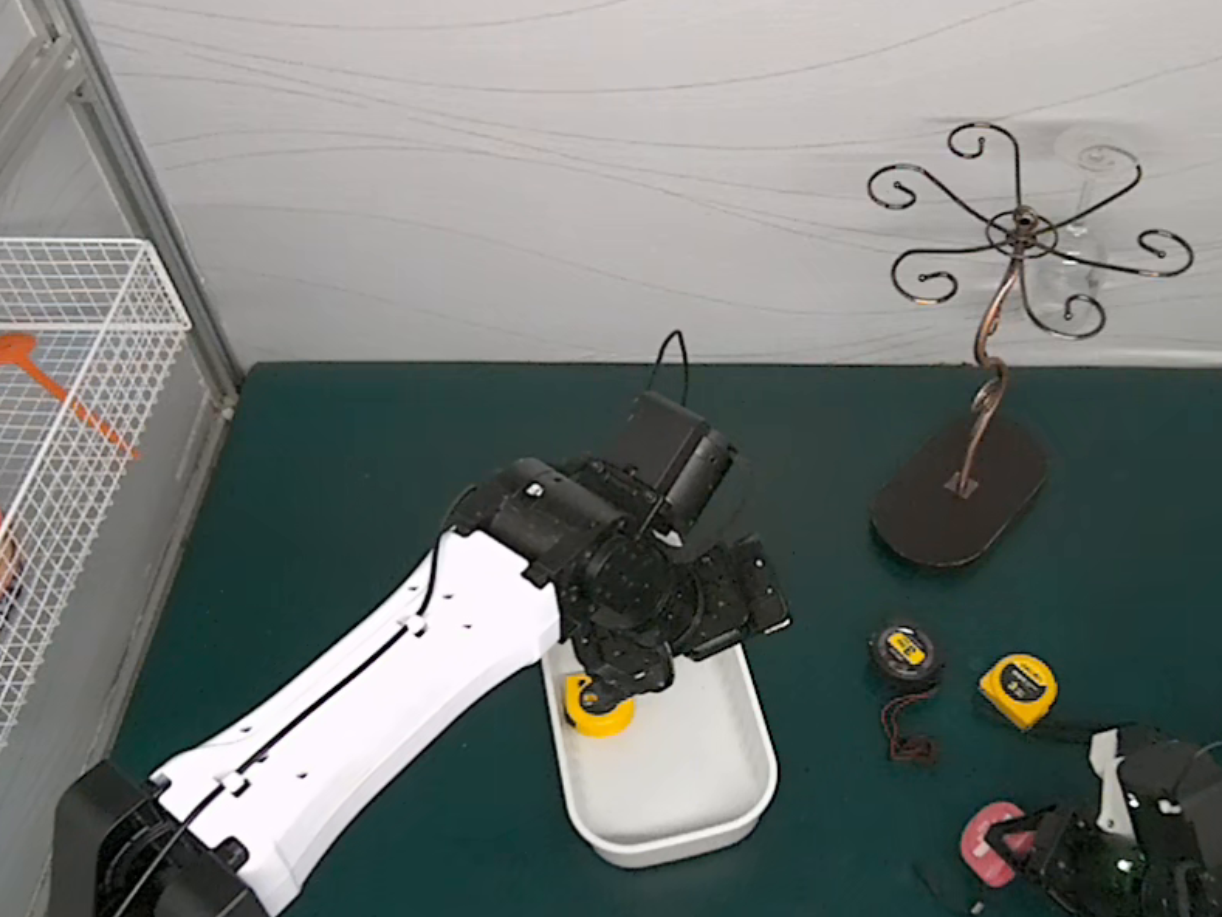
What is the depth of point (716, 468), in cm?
64.0
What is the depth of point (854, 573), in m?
1.098
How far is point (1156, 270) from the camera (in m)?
0.857
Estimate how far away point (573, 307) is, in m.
1.210
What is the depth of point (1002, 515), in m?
1.089
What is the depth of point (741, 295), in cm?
119.0
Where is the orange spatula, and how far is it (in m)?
(0, 347), 0.792 m
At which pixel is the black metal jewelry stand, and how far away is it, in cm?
(961, 499), 111.0 cm
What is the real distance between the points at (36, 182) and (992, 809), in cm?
92.6
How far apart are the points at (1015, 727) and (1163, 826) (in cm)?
27.7
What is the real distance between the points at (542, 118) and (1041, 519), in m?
0.613
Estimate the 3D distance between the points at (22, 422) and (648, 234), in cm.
57.7
